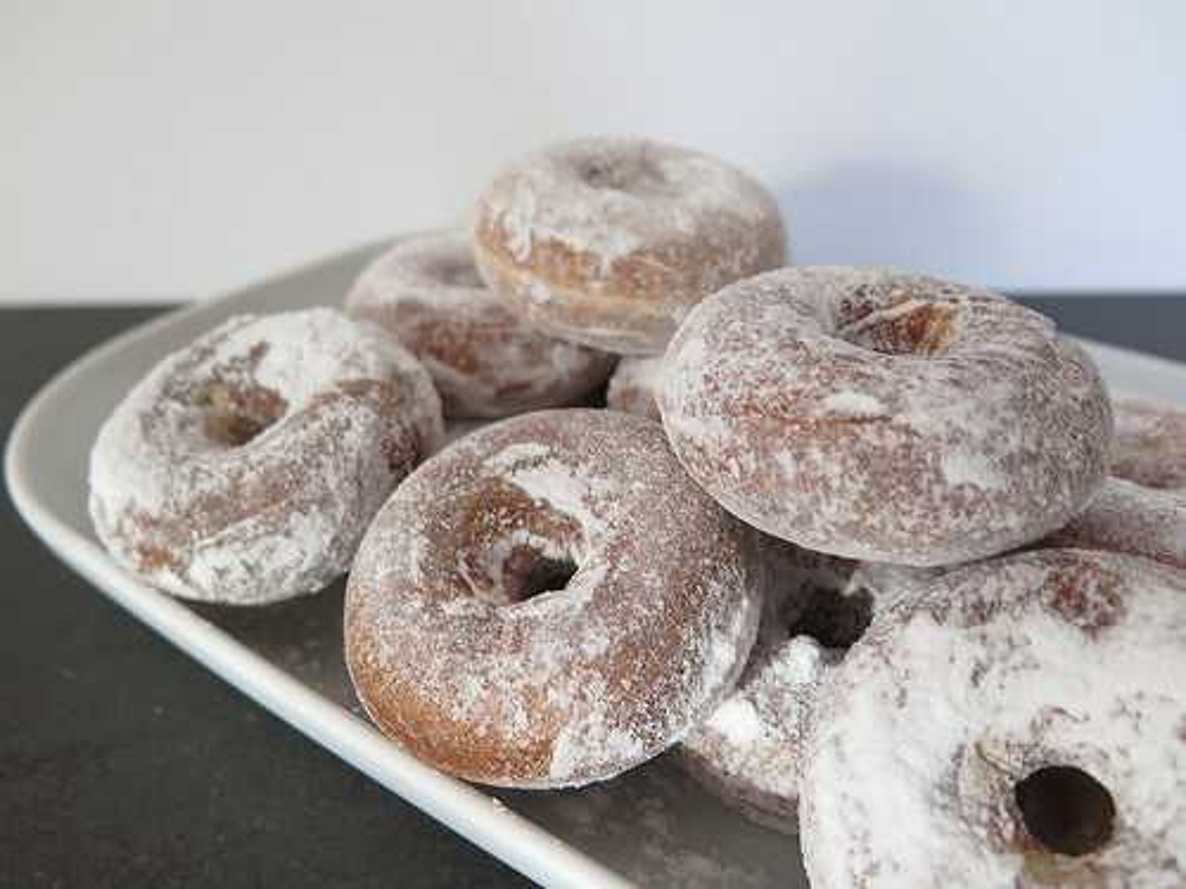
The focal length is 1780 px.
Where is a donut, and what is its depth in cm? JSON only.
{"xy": [883, 416], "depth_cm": 32.4}
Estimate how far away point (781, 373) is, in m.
0.336
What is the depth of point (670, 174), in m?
0.475
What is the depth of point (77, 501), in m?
0.467
